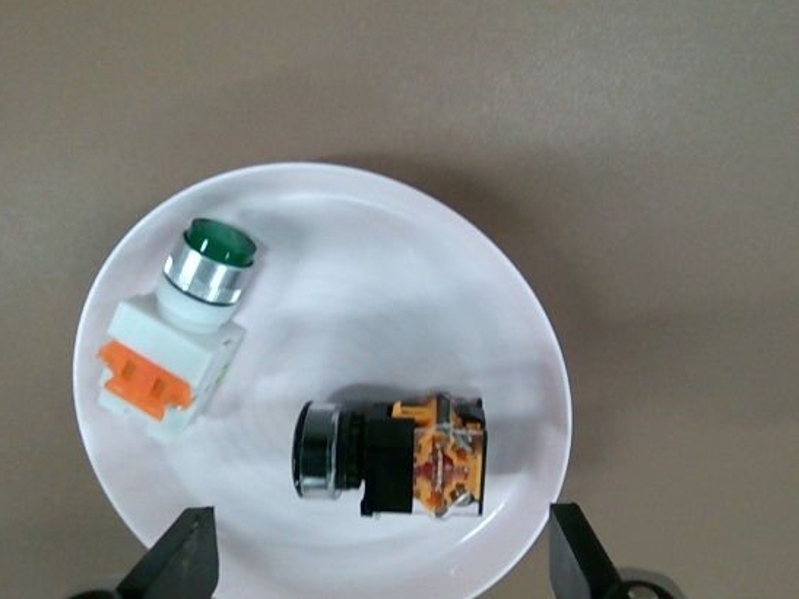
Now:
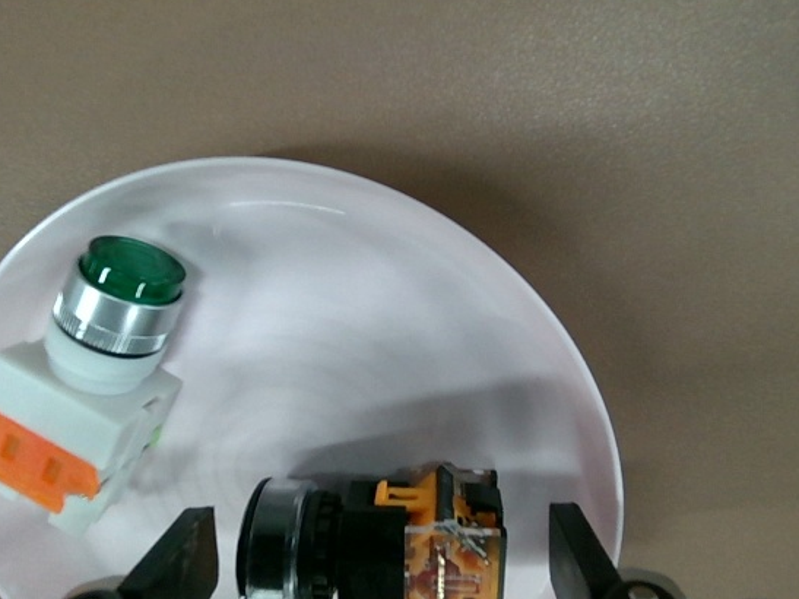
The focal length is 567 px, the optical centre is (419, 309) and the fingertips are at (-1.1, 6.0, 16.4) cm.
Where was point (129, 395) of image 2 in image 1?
[214, 334]
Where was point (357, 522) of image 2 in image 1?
[379, 427]
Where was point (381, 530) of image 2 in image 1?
[396, 432]
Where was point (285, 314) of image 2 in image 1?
[326, 280]
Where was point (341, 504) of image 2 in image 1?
[365, 421]
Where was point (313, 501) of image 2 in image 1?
[345, 418]
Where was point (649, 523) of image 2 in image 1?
[591, 442]
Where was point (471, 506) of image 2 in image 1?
[462, 418]
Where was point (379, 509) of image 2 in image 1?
[394, 419]
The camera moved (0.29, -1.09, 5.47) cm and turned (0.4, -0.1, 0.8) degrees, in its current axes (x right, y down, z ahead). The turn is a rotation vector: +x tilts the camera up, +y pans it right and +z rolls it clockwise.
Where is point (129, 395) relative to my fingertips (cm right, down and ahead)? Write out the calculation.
In image 1: (214, 334)
Lens distortion: small
With the camera's turn undone = (214, 334) rotated by (-0.4, 0.1, -0.8) degrees = (215, 341)
Shift in x = 215 - 129 = 86 px
Pixels from centre = 215 - 419 = -204 px
Depth = (focal length * move right - pixels from centre * move ahead) / shift = (567 * 0.29 - (-204) * 5.47) / 86 = (164.43 - (-1115.88)) / 86 = 1280.31 / 86 = 14.9 cm
Right of the camera = (x - centre x) * depth / focal length = (129 - 419) * 14.9 / 567 = -7.6 cm
Down from the camera = (y - centre y) * depth / focal length = (395 - 309) * 14.9 / 567 = 2.3 cm
From the fingertips = (right, down, depth) - fingertips = (-7.6, 2.3, 14.9) - (-1.1, 6.0, 16.4) = (-6.5, -3.7, -1.5) cm
Between the fingers? no
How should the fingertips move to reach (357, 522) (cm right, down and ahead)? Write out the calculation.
In image 1: (379, 427)
Lens distortion: small
With the camera's turn undone = (379, 427) rotated by (-0.4, 0.1, -0.8) degrees = (382, 432)
Shift in y = 432 - 522 = -90 px
Pixels from centre = 432 - 309 = 123 px
Depth = (focal length * move down - pixels from centre * move ahead) / shift = (567 * (-1.09) - 123 * 5.47) / (-90) = (-618.03 - 672.81) / (-90) = -1290.84 / (-90) = 14.3 cm
Right of the camera = (x - centre x) * depth / focal length = (357 - 419) * 14.3 / 567 = -1.6 cm
Down from the camera = (y - centre y) * depth / focal length = (522 - 309) * 14.3 / 567 = 5.4 cm
From the fingertips = (right, down, depth) - fingertips = (-1.6, 5.4, 14.3) - (-1.1, 6.0, 16.4) = (-0.5, -0.6, -2.1) cm
Between the fingers? yes
